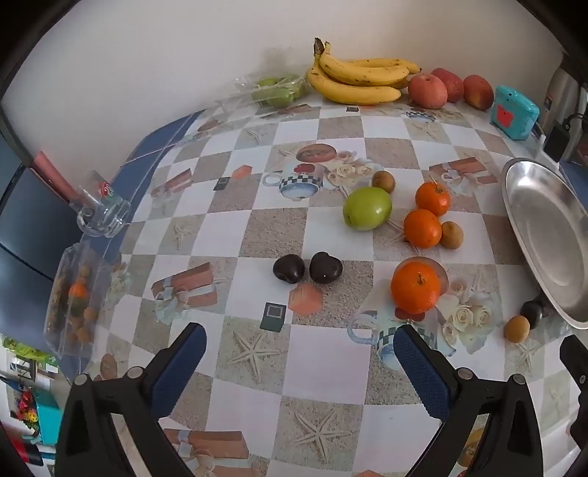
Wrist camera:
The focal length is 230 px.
lens-to-spot at pixel (318, 406) distance - 150 mm.
farther target (the spot at pixel (192, 160), the spot at pixel (305, 208)) - The spot at pixel (192, 160).
the spot at pixel (200, 270) camera depth - 232 mm.
